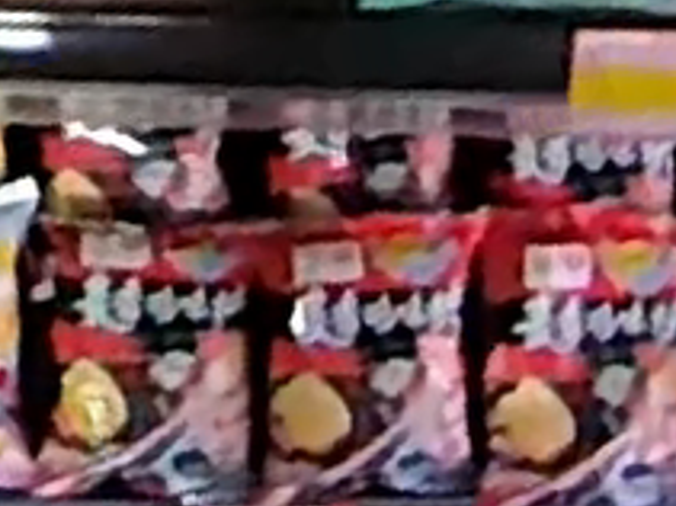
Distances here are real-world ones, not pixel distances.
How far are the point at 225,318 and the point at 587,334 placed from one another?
214 mm

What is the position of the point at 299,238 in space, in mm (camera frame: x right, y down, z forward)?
(-22, -8, 1129)

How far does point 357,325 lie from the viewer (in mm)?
1133

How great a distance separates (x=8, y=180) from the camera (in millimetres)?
1163

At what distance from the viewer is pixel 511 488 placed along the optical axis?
1.187 metres

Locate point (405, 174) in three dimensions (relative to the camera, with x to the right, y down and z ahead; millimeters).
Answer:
(39, -46, 1169)

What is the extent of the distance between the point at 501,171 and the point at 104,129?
23.3 cm

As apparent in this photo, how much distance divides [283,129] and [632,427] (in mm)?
269

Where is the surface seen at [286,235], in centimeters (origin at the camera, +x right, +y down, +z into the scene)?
(-3.0, -1.0, 115.2)

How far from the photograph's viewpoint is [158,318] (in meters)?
1.135

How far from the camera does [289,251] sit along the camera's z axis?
1.144 meters

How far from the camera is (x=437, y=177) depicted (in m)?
1.173

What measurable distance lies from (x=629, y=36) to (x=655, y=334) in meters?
0.526

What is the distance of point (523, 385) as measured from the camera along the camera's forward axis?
118.1 centimetres

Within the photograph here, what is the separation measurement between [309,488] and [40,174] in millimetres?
242

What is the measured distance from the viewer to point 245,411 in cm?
115.4

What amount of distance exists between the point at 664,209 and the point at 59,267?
13.99 inches

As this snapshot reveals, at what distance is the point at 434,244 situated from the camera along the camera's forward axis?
1147 mm
